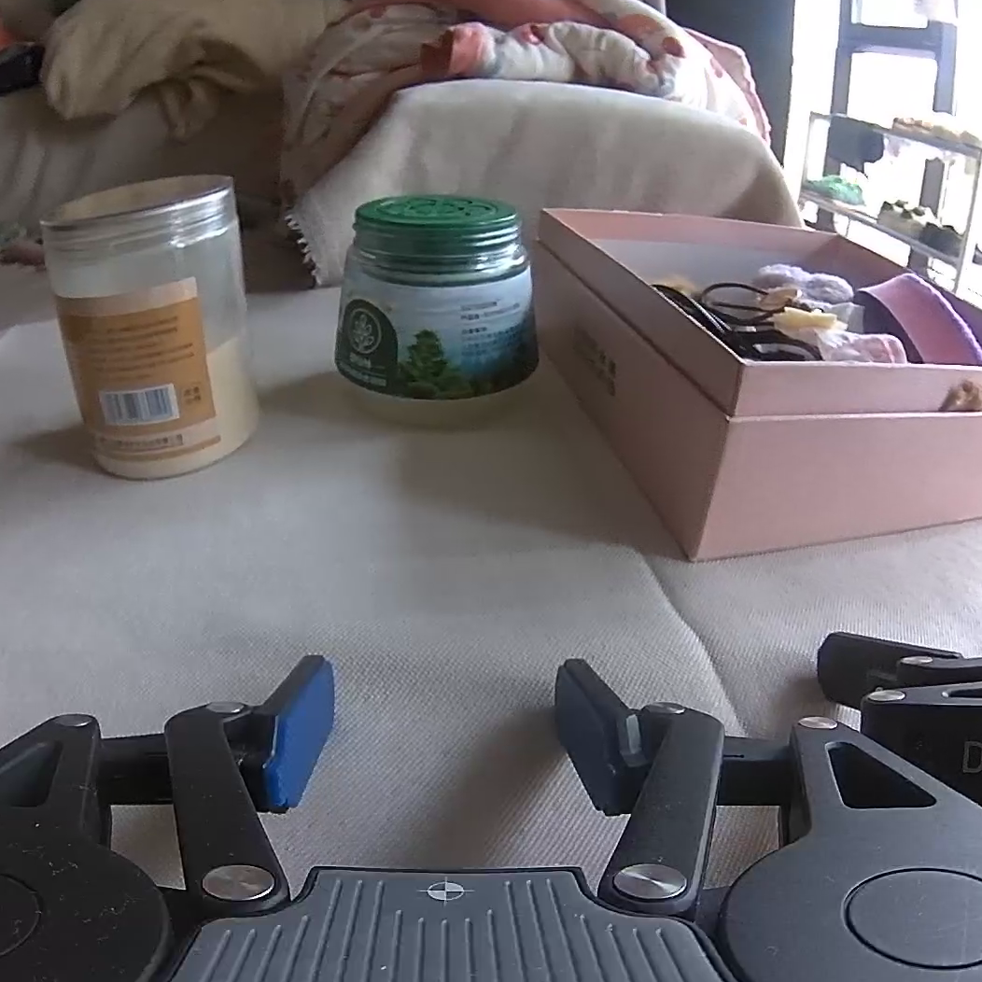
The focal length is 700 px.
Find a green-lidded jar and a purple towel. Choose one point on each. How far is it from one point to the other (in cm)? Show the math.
Green-lidded jar: at (438, 288), depth ≈ 24.5 cm
Purple towel: at (899, 305), depth ≈ 25.9 cm
Gap across the image ≈ 20.9 cm
Depth gap = 25.9 - 24.5 = 1.4 cm
Total distance = √(gap across the image² + depth gap²) = √(20.9² + 1.4²) = 20.9 cm
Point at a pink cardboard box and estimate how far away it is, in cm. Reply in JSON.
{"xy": [754, 456], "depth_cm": 19.0}
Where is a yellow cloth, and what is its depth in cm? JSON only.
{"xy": [184, 39], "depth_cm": 72.3}
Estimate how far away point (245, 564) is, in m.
0.209
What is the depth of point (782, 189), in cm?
38.3
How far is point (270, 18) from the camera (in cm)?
74.4
